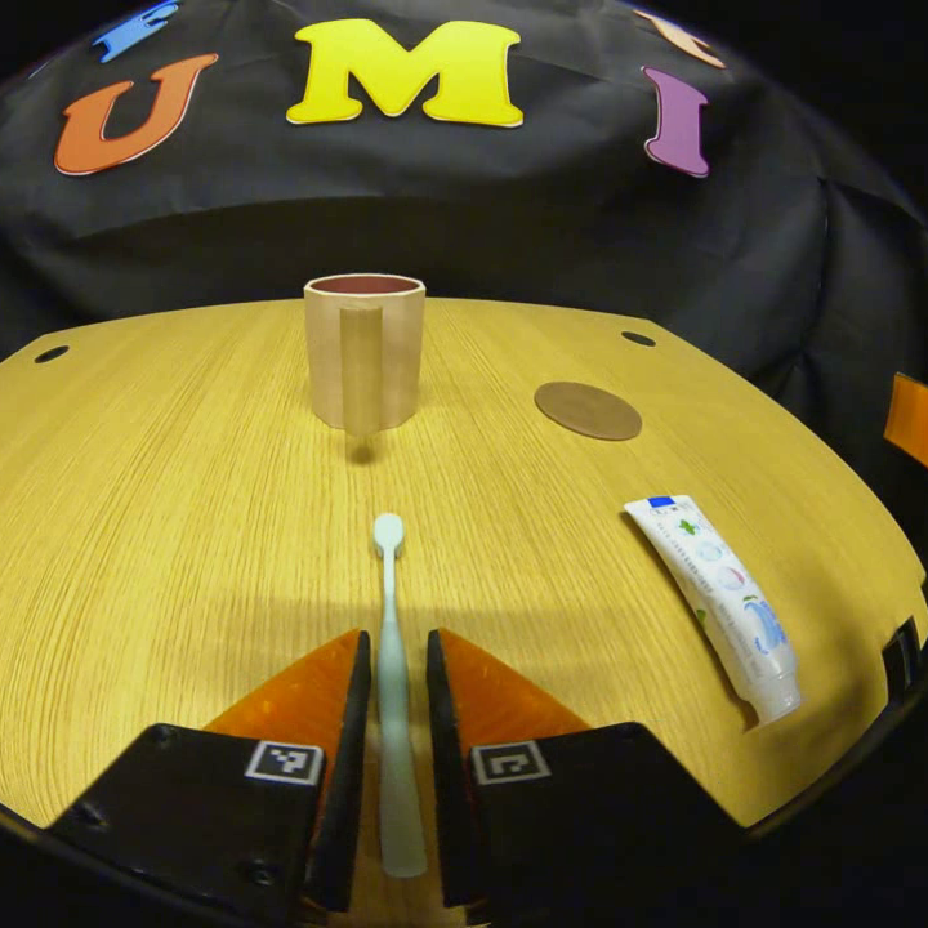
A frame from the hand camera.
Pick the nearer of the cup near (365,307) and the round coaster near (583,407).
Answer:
The cup
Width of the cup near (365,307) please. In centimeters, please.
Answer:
6.8 centimeters
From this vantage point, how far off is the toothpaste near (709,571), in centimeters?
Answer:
16.4 centimeters
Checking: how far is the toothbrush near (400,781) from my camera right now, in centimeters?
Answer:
9.2 centimeters
